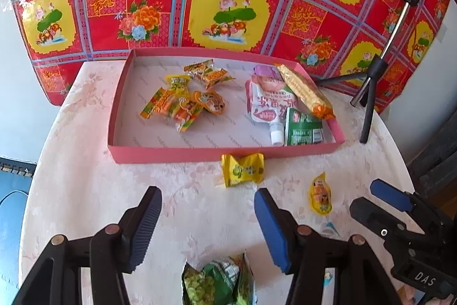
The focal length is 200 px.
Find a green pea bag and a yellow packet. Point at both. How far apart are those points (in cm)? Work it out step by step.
Green pea bag: at (218, 284), depth ~ 10.9 cm
Yellow packet: at (242, 170), depth ~ 17.4 cm
Gap across the image ~ 7.7 cm
Depth gap = 17.4 - 10.9 = 6.5 cm
Distance = sqrt(gap across the image**2 + depth gap**2) = sqrt(7.7**2 + 6.5**2) = 10.1 cm
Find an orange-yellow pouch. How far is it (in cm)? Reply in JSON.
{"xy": [320, 194], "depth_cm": 17.5}
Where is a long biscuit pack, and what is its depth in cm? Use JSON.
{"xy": [306, 90], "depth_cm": 20.8}
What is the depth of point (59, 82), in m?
0.289
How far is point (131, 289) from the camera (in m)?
0.116
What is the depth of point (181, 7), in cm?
22.1
